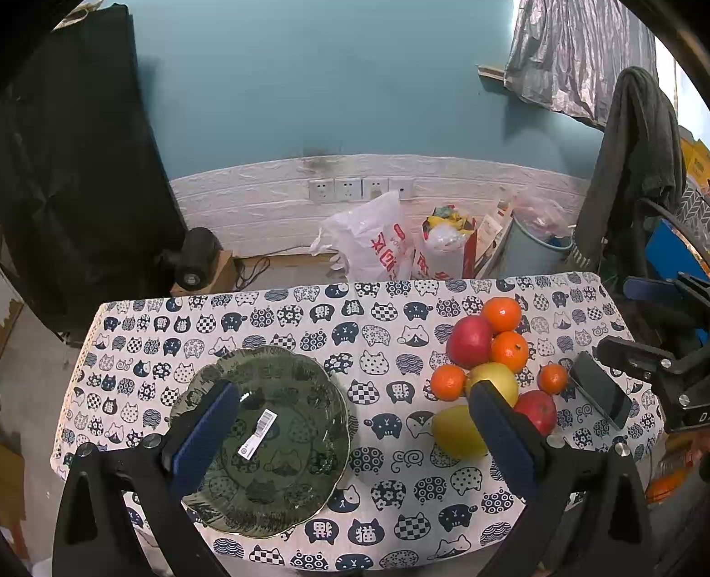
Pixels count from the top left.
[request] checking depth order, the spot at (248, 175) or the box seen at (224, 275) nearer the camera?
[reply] spot at (248, 175)
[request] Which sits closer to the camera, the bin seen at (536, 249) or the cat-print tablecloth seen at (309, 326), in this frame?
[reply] cat-print tablecloth
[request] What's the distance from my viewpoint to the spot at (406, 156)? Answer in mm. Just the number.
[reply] 792
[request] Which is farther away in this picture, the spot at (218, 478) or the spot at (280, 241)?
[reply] spot at (280, 241)
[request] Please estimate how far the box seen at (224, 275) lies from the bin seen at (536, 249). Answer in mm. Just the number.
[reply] 1071
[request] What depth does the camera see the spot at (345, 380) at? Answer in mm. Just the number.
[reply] 344
